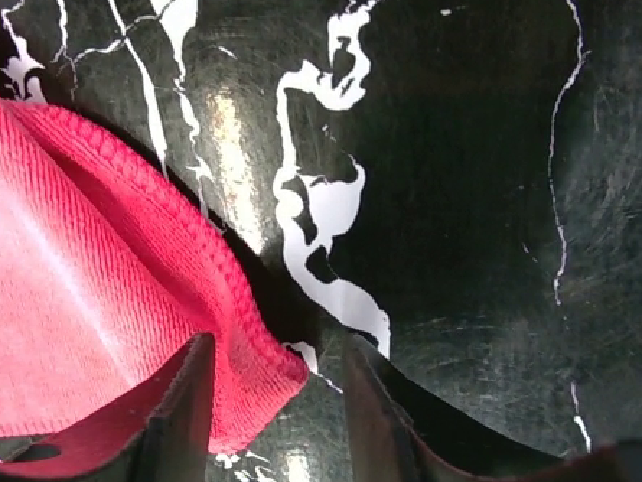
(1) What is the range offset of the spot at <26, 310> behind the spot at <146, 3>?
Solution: ~23 millimetres
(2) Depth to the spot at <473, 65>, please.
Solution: ~124 millimetres
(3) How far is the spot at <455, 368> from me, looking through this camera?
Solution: ~149 millimetres
